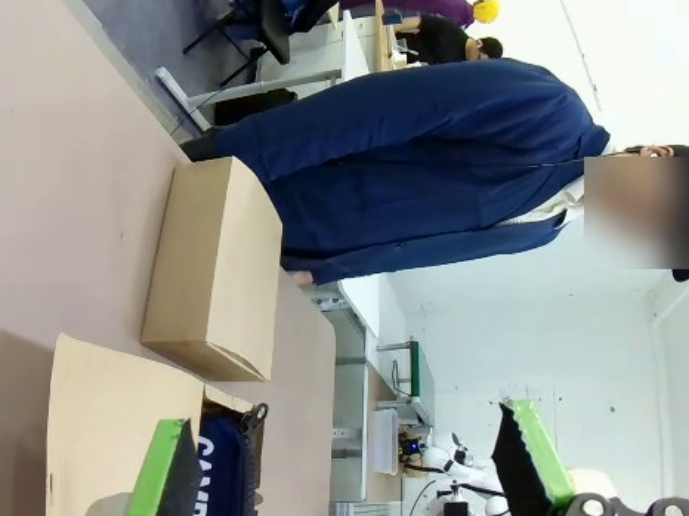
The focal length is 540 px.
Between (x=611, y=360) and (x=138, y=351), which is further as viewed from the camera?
(x=611, y=360)

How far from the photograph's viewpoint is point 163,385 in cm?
46.0

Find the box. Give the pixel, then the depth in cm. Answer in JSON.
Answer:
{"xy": [105, 413], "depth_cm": 38.4}

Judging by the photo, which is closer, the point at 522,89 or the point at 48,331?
the point at 48,331

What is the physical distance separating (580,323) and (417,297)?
3.900 ft

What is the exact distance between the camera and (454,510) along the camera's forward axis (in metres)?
1.021

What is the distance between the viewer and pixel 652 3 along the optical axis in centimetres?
224.1

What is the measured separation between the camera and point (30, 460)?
37.9 cm

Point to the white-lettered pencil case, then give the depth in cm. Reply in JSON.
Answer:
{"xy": [219, 491], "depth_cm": 58.0}

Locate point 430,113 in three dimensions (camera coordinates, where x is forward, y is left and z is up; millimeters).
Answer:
(829, -138, 231)

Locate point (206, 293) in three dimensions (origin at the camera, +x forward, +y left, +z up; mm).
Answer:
(568, 150, -38)

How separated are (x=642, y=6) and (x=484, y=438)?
2.727 m

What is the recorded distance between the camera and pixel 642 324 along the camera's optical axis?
3308 millimetres

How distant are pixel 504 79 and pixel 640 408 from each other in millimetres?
3033

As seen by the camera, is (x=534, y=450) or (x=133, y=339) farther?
(x=133, y=339)

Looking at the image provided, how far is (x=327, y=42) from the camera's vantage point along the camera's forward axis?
91.05 inches

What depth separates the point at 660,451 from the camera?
284.8 centimetres

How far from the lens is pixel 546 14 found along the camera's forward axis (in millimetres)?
2559

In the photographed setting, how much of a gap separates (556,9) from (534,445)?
117.16 inches
